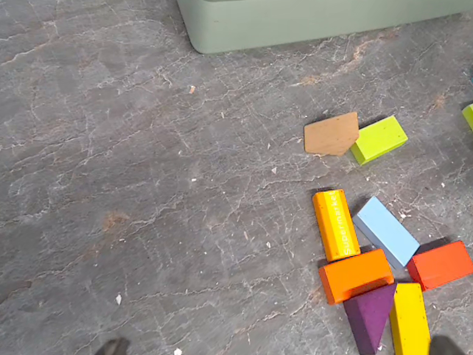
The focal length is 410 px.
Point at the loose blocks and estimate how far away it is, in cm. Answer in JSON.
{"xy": [357, 273], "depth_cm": 35.2}
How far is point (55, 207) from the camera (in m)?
0.33
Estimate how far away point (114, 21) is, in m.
0.42
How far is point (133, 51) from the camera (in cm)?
41.1
